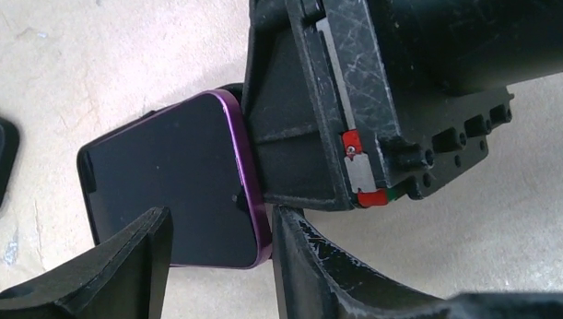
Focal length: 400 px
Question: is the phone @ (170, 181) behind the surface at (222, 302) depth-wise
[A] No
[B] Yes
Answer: [A]

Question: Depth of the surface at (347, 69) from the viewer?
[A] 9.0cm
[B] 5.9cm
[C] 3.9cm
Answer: [A]

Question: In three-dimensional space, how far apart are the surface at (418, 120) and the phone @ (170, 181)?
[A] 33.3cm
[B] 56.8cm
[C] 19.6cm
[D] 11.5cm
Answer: [D]

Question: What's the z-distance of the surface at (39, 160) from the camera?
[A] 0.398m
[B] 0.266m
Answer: [B]

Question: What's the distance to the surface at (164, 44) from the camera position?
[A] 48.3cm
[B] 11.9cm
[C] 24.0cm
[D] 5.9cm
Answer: [C]

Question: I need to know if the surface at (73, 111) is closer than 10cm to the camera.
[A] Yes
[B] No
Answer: [B]

